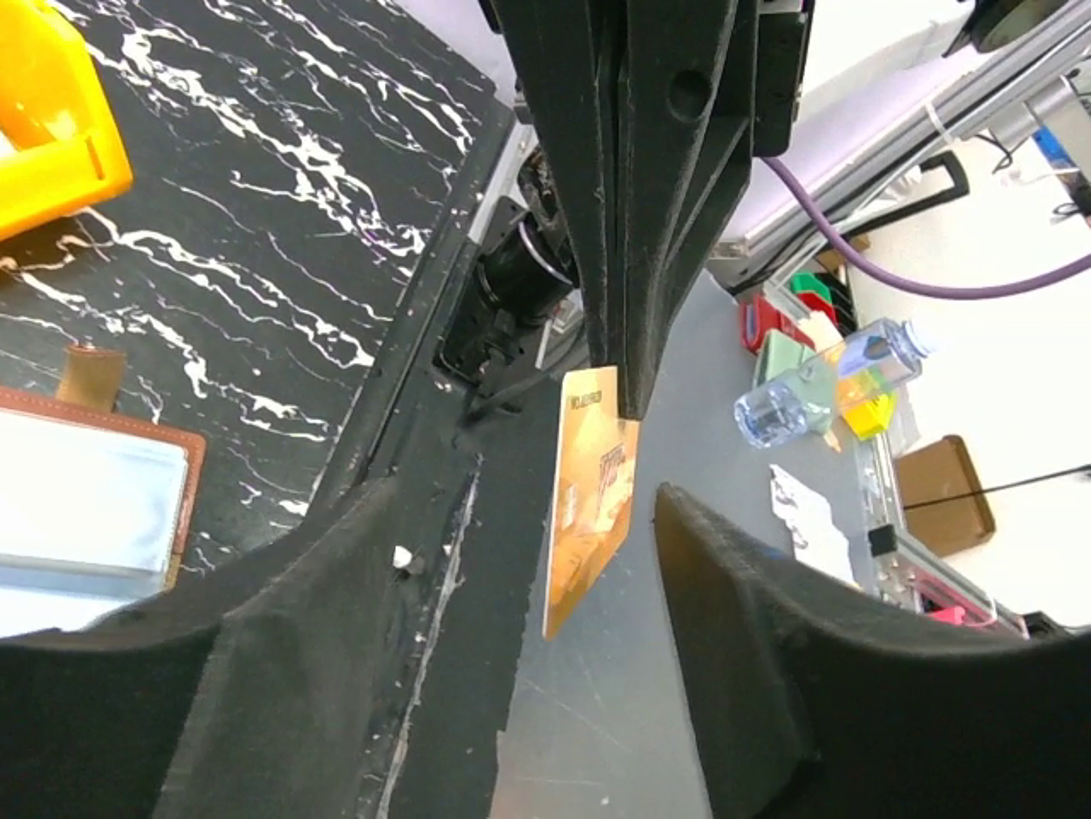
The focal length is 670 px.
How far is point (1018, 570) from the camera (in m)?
2.125
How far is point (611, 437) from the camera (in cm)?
16.5
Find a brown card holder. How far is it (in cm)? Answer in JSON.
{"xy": [36, 405], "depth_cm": 27.7}
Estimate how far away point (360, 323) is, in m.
0.412
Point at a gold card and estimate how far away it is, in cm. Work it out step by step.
Pixel: (597, 444)
Edges: (583, 595), (604, 368)
Size in pixels = sqrt((604 - 583)^2 + (595 - 368)^2) = 228 px
Real size: about 5.3 cm
Distance = focal length * real size / size in pixels = 670 * 5.3 / 228 = 15.6 cm
